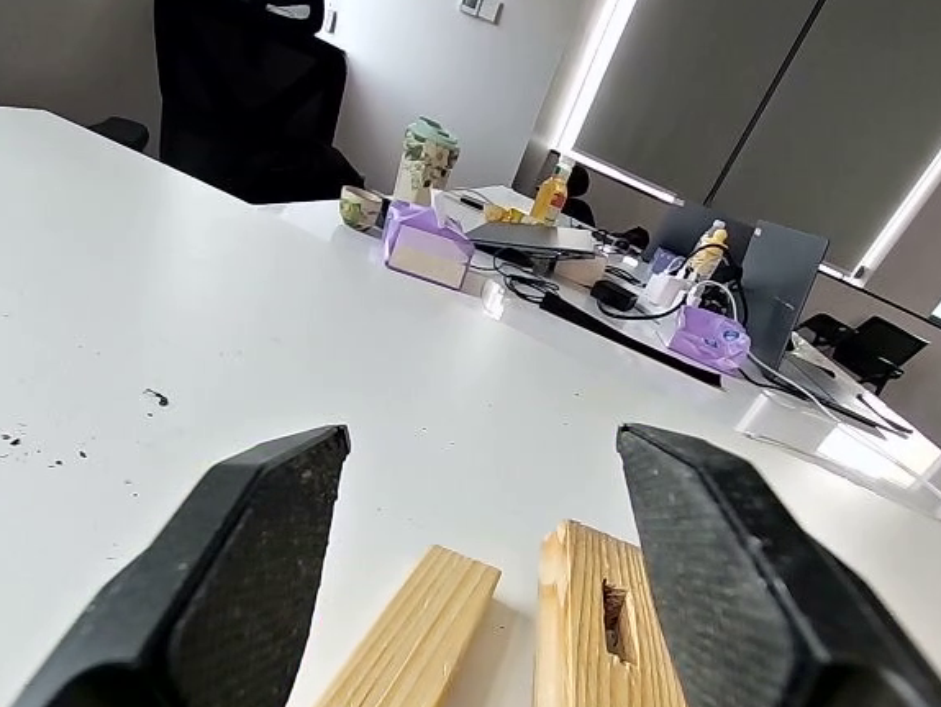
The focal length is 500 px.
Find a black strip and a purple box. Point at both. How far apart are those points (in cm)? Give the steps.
Black strip: pixel (554, 304), depth: about 72.6 cm
Purple box: pixel (433, 251), depth: about 59.4 cm
Offset across the image: about 17.1 cm
Depth offset = 72.6 - 59.4 = 13.2 cm
Total distance = sqrt(offset across the image^2 + depth offset^2) = sqrt(17.1^2 + 13.2^2) = 21.6 cm
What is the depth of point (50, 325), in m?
0.27
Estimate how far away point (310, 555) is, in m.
0.08
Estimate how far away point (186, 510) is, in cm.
6.5
